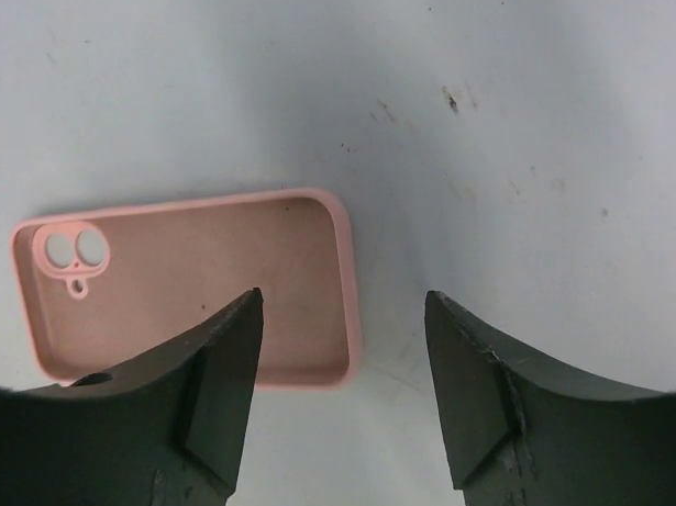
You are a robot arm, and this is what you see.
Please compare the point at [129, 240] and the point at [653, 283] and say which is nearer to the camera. That's the point at [653, 283].
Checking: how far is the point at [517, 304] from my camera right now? Close to 14.6 cm.
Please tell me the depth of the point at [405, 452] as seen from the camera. It's 16.4 cm away.
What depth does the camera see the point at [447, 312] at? Roughly 12.0 cm from the viewpoint.
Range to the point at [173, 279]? Close to 17.7 cm.
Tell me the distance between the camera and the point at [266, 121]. The point at [266, 121] sits about 15.9 cm away.
